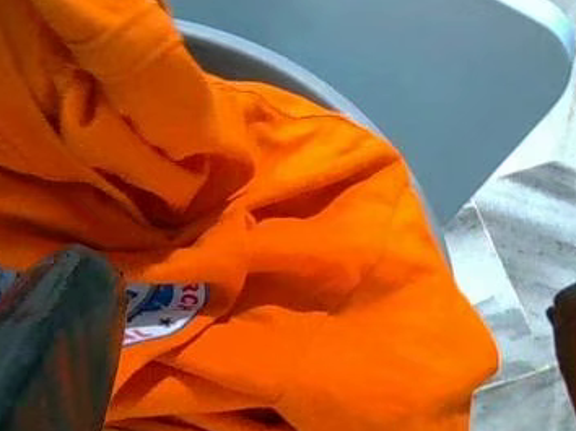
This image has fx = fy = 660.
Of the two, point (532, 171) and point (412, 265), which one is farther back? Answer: point (532, 171)
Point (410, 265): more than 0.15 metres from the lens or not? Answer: yes
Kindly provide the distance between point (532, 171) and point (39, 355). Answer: roughly 1.230 metres
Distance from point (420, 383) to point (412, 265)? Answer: roughly 0.053 metres
